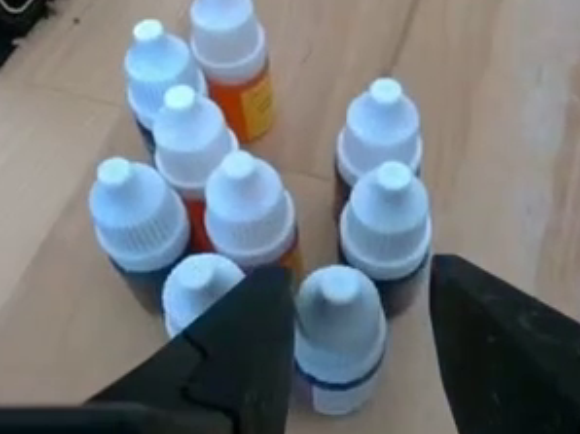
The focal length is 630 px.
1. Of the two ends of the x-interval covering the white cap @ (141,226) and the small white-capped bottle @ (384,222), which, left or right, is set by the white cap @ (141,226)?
left
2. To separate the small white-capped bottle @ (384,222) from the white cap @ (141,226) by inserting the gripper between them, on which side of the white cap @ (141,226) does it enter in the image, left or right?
right
